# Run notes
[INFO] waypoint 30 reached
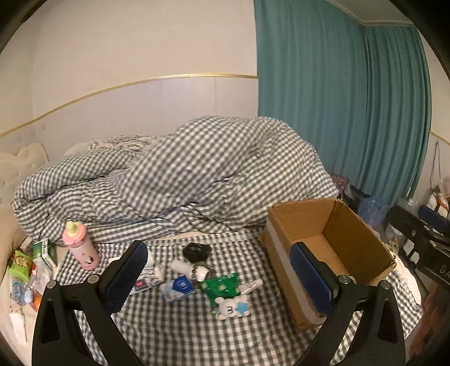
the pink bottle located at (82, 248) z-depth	354 mm
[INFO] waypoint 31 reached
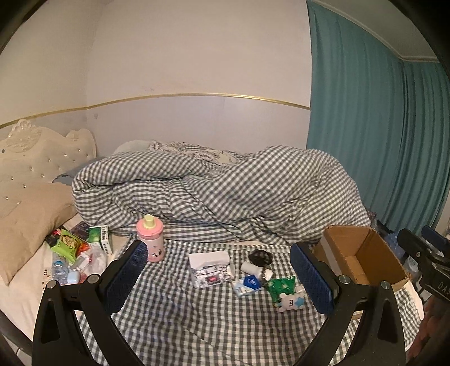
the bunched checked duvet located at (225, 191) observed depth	540 mm
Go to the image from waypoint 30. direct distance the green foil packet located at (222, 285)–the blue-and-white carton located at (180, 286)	98 mm
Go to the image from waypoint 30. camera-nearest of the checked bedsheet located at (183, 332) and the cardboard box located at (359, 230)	The checked bedsheet
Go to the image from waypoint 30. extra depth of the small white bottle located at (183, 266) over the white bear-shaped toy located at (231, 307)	105 mm
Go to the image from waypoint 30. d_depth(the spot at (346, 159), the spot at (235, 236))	1176 mm
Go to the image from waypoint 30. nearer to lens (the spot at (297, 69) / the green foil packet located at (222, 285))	The green foil packet located at (222, 285)
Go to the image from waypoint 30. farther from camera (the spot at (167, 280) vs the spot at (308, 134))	The spot at (308, 134)
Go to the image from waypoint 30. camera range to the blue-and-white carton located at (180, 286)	355 mm
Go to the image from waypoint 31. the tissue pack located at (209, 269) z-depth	460 mm
